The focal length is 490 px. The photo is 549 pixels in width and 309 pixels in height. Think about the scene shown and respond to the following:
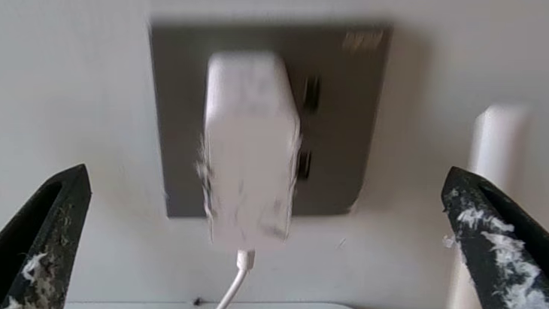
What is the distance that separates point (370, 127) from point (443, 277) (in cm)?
12.1

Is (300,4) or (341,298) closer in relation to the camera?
(300,4)

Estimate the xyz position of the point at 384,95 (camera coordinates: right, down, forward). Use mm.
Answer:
(47, -25, 221)

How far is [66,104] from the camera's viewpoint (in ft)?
0.683

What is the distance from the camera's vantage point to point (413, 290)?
286 mm

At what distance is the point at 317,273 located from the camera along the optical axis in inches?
10.76

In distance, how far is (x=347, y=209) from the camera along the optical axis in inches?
9.54

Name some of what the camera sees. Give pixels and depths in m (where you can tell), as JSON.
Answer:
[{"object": "white adapter", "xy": [248, 150]}, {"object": "dark grey wall socket", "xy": [345, 98], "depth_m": 0.205}]

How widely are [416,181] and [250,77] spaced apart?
0.369ft

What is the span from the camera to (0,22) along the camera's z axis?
189mm

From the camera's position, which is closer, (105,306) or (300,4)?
(300,4)

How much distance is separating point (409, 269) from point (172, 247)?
133 millimetres

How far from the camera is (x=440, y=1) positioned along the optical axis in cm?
20.6

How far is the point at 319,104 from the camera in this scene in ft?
0.671

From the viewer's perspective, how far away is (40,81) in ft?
0.662

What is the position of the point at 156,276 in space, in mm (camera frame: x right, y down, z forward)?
(-66, 68, 263)

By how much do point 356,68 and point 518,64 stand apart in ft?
0.255
